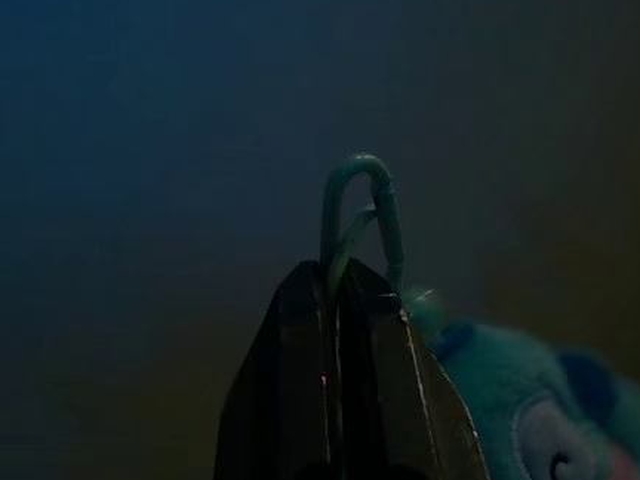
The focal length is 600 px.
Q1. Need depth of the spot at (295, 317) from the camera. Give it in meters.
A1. approx. 0.088 m

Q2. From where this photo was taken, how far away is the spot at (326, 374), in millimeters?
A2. approx. 81 mm

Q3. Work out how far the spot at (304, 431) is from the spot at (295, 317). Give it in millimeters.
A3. approx. 20 mm

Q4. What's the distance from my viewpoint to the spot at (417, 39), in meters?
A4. approx. 0.283 m

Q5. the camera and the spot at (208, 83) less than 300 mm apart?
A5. yes

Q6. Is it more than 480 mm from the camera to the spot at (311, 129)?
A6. no

